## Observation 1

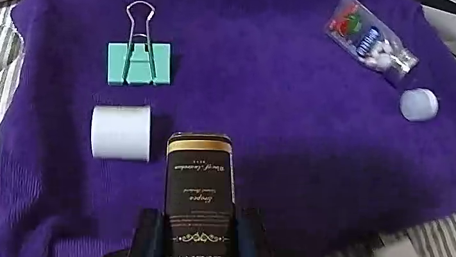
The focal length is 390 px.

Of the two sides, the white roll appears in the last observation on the left.
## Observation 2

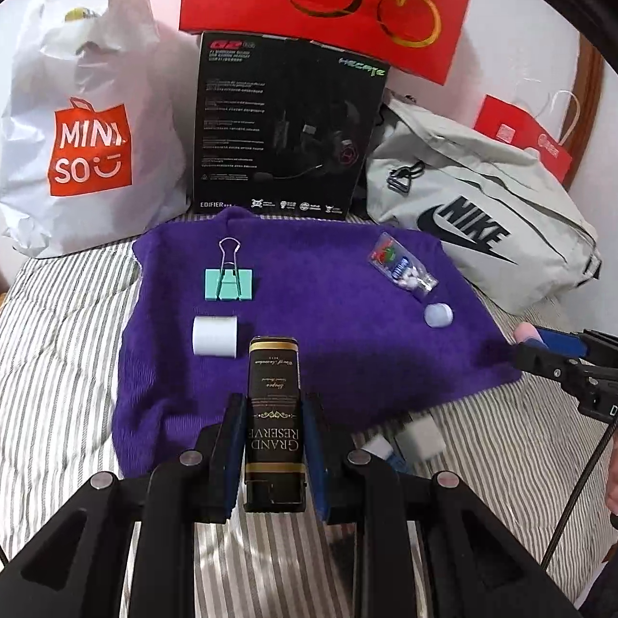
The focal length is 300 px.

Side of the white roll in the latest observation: left.
